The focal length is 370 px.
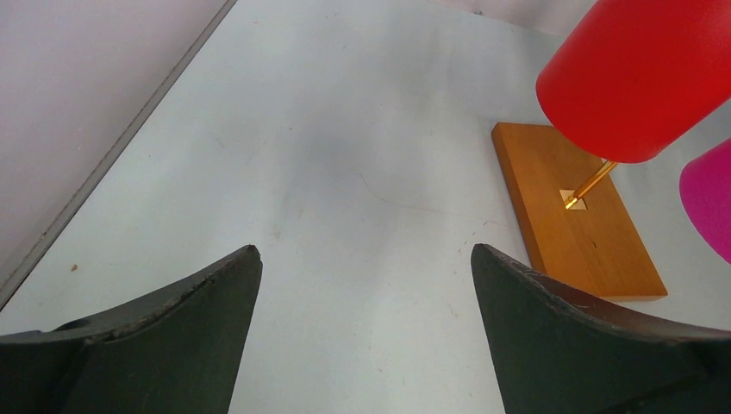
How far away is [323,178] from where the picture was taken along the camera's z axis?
0.375 metres

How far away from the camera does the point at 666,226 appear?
414mm

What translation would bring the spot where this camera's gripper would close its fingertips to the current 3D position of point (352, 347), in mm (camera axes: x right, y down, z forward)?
(-10, 93, 146)

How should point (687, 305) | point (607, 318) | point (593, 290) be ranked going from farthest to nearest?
point (687, 305), point (593, 290), point (607, 318)

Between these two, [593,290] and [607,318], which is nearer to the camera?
[607,318]

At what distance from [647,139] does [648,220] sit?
293 millimetres

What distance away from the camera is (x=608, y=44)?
0.173 m

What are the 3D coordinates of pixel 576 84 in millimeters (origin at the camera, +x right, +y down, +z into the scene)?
(108, -64, 191)

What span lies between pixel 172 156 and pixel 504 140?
351mm

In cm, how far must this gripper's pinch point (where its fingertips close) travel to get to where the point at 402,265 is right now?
19.6

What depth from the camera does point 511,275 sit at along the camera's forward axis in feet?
0.352

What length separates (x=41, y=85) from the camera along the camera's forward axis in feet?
0.983

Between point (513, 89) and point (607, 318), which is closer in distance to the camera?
point (607, 318)

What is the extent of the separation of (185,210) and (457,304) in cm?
25.8

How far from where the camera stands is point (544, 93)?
0.696 feet

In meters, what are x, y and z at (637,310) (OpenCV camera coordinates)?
(0.257, 0.098, 0.351)

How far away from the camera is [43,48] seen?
0.294 meters

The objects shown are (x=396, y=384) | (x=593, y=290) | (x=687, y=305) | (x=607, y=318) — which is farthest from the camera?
(x=687, y=305)

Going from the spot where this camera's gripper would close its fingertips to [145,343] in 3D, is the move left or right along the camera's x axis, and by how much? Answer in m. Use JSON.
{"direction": "left", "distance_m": 0.042}

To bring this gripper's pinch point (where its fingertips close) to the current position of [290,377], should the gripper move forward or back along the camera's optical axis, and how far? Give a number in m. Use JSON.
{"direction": "forward", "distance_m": 0.128}

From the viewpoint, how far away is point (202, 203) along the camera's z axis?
1.117 feet

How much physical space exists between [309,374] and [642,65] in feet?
0.914

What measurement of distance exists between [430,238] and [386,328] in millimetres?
98

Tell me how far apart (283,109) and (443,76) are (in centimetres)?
21.9

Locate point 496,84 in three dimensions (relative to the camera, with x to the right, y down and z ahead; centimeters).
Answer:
(17.5, -16.8, 50.1)

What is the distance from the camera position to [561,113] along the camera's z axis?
20.3 centimetres

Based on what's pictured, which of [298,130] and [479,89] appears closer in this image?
[298,130]
